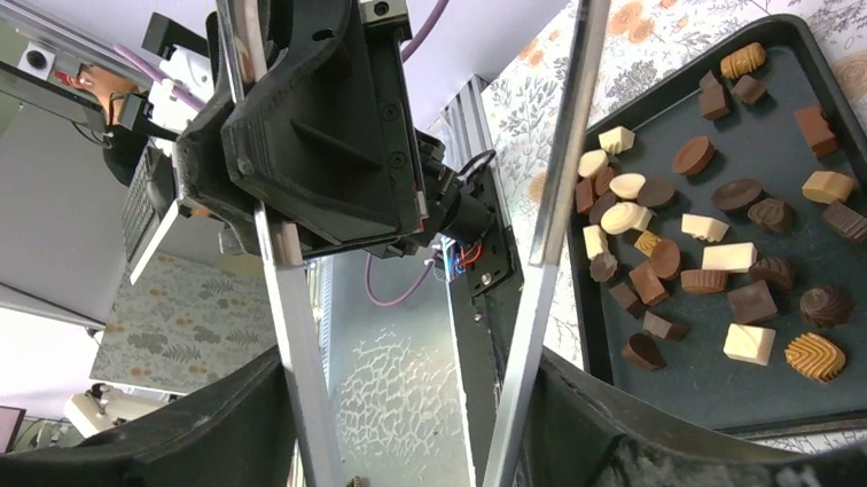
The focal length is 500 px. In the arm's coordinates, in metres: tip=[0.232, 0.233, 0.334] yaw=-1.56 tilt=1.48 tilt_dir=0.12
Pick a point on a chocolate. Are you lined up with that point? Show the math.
Chocolate: at (826, 300)
Going straight down, the gripper lands at: (411, 341)
Gap right in the picture ≈ 0.051 m
Gap up in the picture ≈ 0.097 m
Picture right, in the arm's axes = (cos(yaw), sin(yaw)) = (cos(-1.56), sin(-1.56)) = (0.011, -1.000)
Picture up, in the arm's axes = (-sin(yaw), cos(yaw)) = (1.000, 0.011)
Move = gap right * picture right + gap up * picture up = 0.051 * (0.011, -1.000) + 0.097 * (1.000, 0.011) = (0.098, -0.050) m
Target = tip + move = (0.232, 0.233) + (0.098, -0.050) = (0.330, 0.183) m
Length of the move = sqrt(0.098^2 + (-0.050)^2) = 0.110 m
Lined up (within 0.02 m)? 0.110 >= 0.02, so no
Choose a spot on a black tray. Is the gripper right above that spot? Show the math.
Black tray: at (735, 395)
Going straight down, the gripper lands at: (411, 341)
Gap right in the picture ≈ -0.028 m (as if seen from straight overhead; perspective puts the point's pixel right of the landing spot)
Gap up in the picture ≈ 0.056 m (as if seen from straight overhead; perspective puts the point's pixel below the landing spot)
Picture right, in the arm's axes = (cos(yaw), sin(yaw)) = (cos(-1.56), sin(-1.56)) = (0.011, -1.000)
Picture up, in the arm's axes = (-sin(yaw), cos(yaw)) = (1.000, 0.011)
Move = gap right * picture right + gap up * picture up = -0.028 * (0.011, -1.000) + 0.056 * (1.000, 0.011) = (0.056, 0.029) m
Target = tip + move = (0.232, 0.233) + (0.056, 0.029) = (0.288, 0.262) m
Length of the move = sqrt(0.056^2 + 0.029^2) = 0.063 m
Lined up (within 0.02 m)? 0.063 >= 0.02, so no
